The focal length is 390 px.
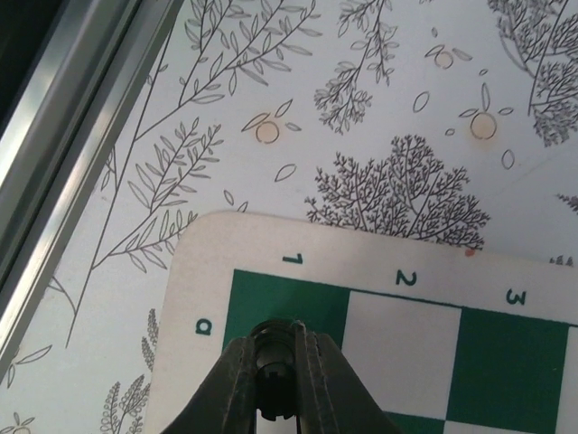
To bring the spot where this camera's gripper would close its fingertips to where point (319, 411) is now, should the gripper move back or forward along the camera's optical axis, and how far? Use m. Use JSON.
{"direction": "back", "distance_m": 0.033}

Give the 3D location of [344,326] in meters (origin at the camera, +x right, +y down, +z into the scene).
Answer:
(0.018, 0.035, 0.124)

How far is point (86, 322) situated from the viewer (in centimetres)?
11.9

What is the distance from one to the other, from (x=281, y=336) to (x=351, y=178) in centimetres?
5.5

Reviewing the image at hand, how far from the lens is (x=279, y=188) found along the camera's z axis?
4.94 inches

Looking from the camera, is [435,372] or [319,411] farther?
[435,372]

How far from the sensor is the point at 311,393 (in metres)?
0.07

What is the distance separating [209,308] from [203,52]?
8.3cm

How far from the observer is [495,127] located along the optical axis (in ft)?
0.43

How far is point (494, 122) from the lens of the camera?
0.435 feet

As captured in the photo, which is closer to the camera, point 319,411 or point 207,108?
point 319,411

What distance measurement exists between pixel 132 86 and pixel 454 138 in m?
0.11

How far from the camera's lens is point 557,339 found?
13.0 cm

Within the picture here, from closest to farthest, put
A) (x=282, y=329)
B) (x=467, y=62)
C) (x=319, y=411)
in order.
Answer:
(x=319, y=411)
(x=282, y=329)
(x=467, y=62)

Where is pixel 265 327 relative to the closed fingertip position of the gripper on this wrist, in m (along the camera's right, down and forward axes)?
(-0.005, -0.003, 0.017)

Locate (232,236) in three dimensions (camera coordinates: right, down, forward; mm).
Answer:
(-18, 6, 123)

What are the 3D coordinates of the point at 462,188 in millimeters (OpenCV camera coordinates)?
(58, -9, 131)

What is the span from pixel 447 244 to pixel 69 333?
0.12 m

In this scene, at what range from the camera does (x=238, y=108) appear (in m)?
0.13

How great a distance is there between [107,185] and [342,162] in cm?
7.6

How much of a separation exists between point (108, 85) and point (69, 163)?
0.093ft

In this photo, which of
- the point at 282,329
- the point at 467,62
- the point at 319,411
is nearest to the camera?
the point at 319,411

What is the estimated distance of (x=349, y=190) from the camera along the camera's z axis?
12.7 centimetres

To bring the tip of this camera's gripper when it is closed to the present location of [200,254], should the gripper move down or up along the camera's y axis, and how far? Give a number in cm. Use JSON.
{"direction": "up", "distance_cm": 2.3}

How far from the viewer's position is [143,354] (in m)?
0.12

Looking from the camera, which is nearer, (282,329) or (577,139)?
(282,329)

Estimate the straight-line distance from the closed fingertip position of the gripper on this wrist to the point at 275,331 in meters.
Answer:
0.01
